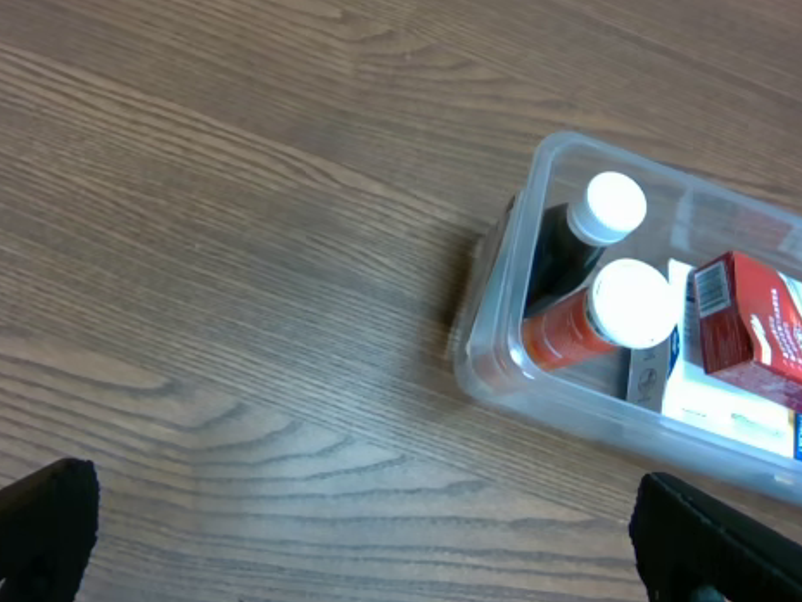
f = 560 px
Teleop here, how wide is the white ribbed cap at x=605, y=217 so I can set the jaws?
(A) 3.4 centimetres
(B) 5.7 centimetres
(A) 3.4 centimetres
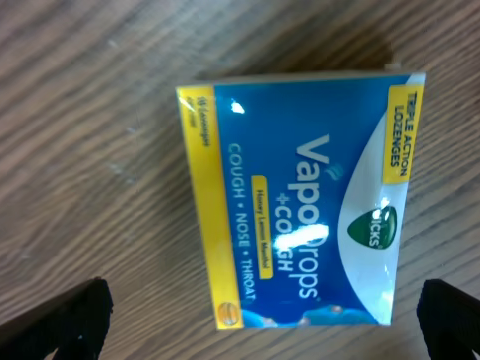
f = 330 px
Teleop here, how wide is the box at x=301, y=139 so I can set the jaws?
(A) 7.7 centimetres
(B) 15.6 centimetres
(A) 7.7 centimetres
